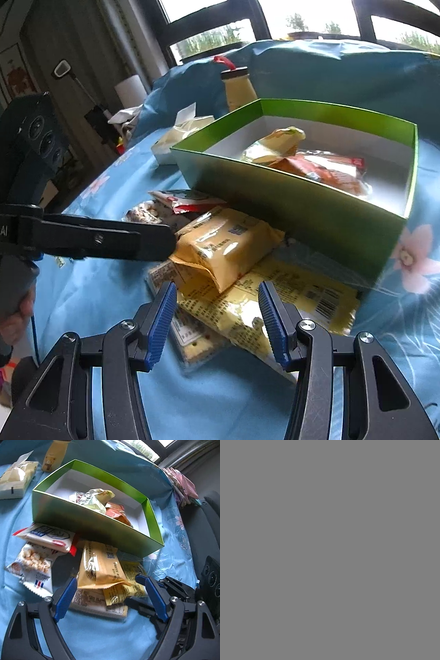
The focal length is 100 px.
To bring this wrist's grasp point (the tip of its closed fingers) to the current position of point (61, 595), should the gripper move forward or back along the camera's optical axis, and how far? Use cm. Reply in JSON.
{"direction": "back", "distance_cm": 5.4}

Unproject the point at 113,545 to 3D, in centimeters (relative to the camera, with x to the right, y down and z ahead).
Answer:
(0.6, -1.0, 21.3)

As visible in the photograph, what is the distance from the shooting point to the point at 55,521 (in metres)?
0.154

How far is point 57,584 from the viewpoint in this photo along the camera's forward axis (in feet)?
0.436

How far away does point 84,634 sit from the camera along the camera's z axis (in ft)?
0.373

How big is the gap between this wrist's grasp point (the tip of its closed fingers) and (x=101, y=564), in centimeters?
2.6

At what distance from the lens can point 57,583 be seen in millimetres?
134

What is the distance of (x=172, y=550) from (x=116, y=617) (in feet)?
1.295

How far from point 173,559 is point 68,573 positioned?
397 millimetres

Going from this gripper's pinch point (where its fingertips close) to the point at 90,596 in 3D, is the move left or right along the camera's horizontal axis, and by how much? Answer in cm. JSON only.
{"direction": "left", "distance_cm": 3.2}

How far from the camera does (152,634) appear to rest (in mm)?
159

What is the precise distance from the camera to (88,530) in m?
0.176

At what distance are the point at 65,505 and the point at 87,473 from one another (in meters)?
0.197

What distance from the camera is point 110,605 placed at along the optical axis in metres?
0.134

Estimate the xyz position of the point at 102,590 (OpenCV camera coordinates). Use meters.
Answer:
(-0.011, 0.062, 0.149)

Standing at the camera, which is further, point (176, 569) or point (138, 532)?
point (176, 569)

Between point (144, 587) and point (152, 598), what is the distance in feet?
0.344

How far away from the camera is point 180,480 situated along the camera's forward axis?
0.502 metres

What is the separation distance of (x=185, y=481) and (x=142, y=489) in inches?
16.07

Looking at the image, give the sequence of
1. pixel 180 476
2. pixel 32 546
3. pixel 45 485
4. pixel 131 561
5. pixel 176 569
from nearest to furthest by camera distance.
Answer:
pixel 32 546 → pixel 45 485 → pixel 131 561 → pixel 176 569 → pixel 180 476

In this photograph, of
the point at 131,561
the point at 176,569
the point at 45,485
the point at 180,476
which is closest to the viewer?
the point at 45,485

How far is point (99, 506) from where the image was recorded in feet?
0.550

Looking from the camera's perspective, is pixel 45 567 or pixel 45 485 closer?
pixel 45 567

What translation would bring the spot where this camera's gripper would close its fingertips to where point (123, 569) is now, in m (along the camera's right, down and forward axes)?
(0.023, 0.003, 0.067)

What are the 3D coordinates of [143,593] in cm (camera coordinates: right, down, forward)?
(6.1, 8.1, 17.3)

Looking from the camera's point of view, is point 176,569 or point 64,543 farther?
point 176,569

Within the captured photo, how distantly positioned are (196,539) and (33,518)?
0.932 metres
